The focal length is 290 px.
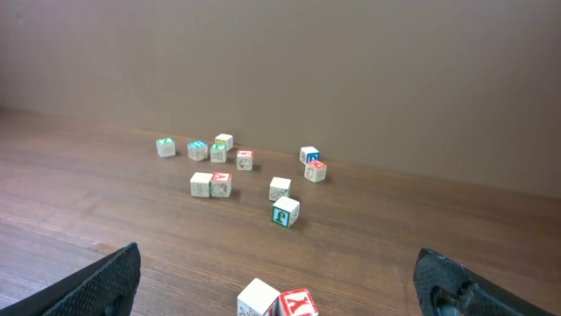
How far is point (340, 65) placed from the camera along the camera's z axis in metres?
0.550

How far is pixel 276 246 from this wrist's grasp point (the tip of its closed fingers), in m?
0.289

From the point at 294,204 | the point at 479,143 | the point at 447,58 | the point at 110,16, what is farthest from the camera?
the point at 110,16

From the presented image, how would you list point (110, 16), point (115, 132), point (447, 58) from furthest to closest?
point (115, 132) > point (110, 16) > point (447, 58)

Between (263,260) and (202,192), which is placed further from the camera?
(202,192)

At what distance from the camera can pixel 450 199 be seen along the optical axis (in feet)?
1.666

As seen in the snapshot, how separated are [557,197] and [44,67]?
47.47 inches

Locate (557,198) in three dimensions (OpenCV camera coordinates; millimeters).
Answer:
(534, 79, 538)

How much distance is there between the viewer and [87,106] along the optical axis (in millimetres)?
749

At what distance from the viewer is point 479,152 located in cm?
55.0

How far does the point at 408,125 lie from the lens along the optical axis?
1.846ft

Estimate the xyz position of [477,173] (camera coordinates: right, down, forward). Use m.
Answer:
(0.401, 0.032, 0.566)

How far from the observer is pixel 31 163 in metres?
0.529

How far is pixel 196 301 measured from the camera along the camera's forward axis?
0.291 metres

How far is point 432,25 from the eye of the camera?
48.7 cm

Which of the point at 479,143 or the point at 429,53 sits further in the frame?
the point at 479,143

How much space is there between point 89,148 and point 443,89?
2.371 feet

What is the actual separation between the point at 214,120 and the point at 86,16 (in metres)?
0.375

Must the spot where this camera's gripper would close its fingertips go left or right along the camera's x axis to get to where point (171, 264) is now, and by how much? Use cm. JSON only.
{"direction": "left", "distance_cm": 12.5}

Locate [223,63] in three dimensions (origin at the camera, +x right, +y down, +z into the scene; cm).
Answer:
(-11.5, -20.0, 60.8)

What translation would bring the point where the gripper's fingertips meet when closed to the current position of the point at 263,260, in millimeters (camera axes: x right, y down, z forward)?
(-17, 91, 253)

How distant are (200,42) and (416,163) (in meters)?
0.522

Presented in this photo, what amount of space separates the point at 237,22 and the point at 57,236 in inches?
18.48

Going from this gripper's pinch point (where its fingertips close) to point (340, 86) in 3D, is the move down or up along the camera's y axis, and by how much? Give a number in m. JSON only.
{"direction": "up", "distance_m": 0.176}

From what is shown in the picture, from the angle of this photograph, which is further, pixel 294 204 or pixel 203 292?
pixel 294 204

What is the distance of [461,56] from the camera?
494 millimetres

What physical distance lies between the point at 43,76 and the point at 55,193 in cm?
48.8
